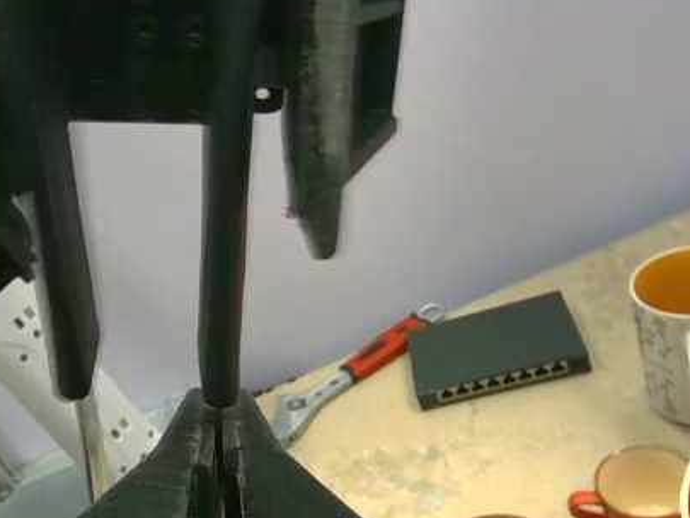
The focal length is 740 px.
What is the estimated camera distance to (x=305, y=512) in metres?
0.082

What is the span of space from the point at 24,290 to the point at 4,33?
15.90 inches

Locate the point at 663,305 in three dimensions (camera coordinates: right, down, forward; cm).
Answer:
(24.7, 3.9, 62.6)

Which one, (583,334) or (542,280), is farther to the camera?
(542,280)

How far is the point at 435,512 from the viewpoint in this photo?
63.0cm

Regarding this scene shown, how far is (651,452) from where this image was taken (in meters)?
0.554

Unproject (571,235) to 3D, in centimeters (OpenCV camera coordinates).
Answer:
(24.8, -2.3, 88.2)

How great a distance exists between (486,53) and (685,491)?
0.540 metres

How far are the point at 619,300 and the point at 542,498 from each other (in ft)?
0.824

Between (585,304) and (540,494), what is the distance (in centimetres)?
24.2

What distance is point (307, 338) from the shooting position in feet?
2.787

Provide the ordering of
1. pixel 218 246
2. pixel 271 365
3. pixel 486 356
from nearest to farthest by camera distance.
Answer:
1. pixel 218 246
2. pixel 486 356
3. pixel 271 365

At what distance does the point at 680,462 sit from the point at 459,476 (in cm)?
17.9

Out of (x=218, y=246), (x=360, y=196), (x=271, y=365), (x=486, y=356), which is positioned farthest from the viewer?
(x=271, y=365)

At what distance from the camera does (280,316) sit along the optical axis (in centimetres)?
82.9

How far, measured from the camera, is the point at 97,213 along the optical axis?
73.3cm

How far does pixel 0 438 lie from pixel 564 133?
717 mm

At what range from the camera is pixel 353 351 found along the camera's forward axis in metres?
0.870

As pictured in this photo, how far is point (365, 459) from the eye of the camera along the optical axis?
70.4 centimetres

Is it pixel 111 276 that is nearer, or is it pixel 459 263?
pixel 111 276

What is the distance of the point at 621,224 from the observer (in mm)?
892

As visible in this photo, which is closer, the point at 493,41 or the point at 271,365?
the point at 493,41

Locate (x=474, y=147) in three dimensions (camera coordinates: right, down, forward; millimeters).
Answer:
(128, -113, 802)
